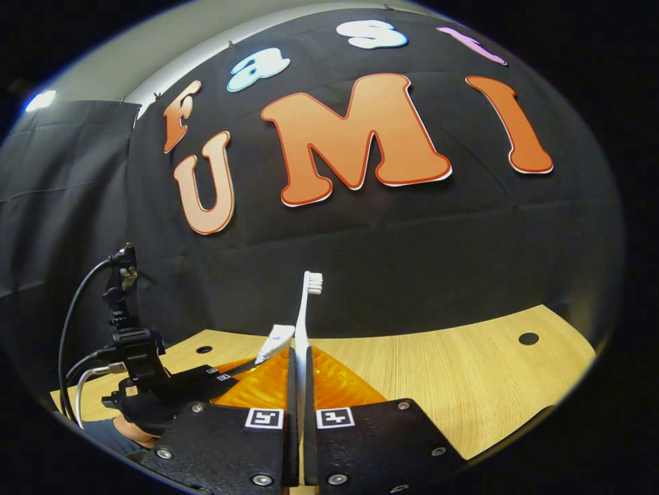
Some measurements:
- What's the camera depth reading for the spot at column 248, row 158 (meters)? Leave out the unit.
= 0.500
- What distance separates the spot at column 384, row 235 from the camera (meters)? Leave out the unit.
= 0.441
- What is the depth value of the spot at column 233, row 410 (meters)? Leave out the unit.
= 0.055
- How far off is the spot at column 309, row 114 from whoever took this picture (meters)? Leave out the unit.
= 0.416
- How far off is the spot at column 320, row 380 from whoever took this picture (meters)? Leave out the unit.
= 0.094
